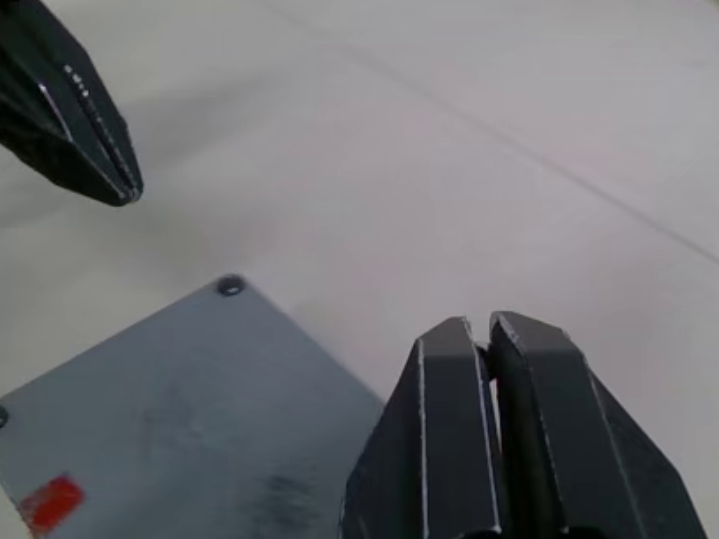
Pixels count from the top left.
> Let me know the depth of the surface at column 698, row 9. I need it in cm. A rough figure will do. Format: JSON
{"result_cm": 43}
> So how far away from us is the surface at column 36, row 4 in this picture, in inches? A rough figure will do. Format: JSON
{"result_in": 7}
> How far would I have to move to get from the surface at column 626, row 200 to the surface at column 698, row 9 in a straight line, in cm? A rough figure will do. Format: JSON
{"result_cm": 23}
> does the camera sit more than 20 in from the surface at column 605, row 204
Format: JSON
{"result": false}
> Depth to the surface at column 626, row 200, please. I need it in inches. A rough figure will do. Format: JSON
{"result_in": 11}
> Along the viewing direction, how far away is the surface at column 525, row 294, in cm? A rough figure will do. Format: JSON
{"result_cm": 24}
